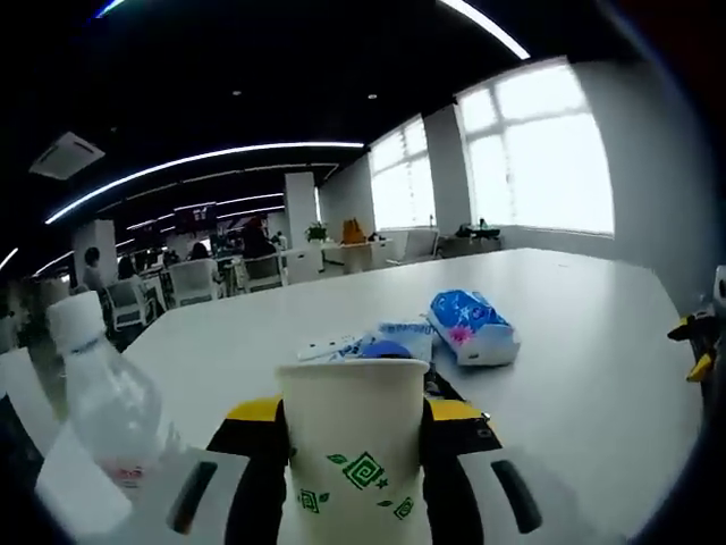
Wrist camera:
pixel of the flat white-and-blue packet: (361, 342)
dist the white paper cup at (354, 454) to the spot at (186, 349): 49.7 cm
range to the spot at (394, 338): 36.5 cm
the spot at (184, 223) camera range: 366.3 cm
